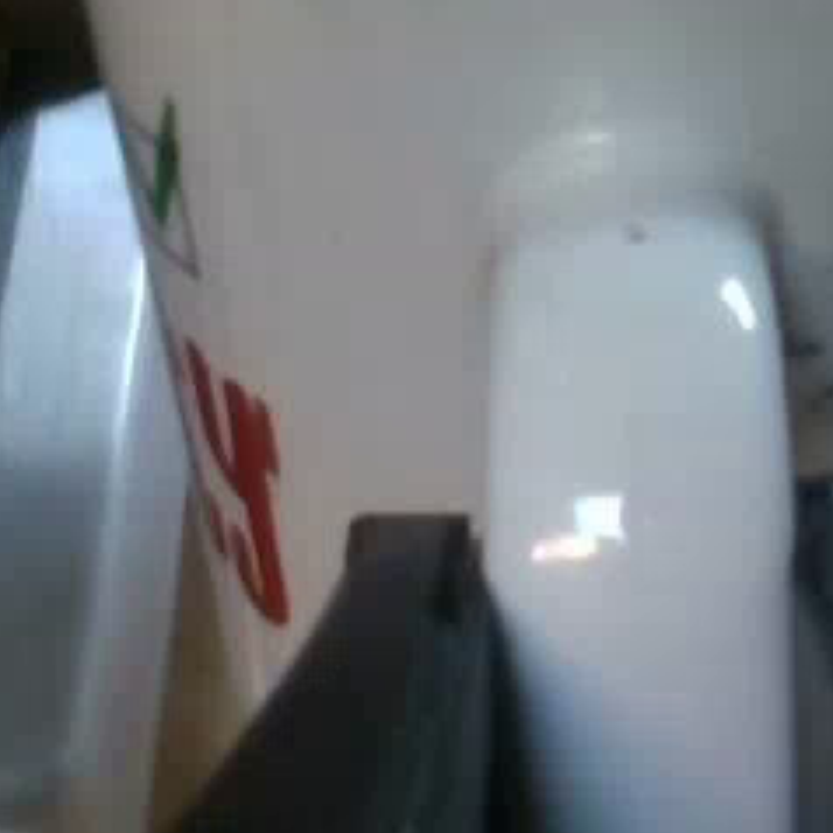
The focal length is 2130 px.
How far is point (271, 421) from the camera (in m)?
0.15
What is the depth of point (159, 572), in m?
0.28
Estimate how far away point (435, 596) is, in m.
0.10
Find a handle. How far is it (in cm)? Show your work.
Pixel: (638, 439)
Edge pixels: (495, 589), (789, 589)
Apparent span = 789 − 495 = 294 px
Actual span ≈ 1.4 cm
Distance = focal length × actual span ÷ apparent span = 2130 × 1.4 ÷ 294 = 10.1 cm
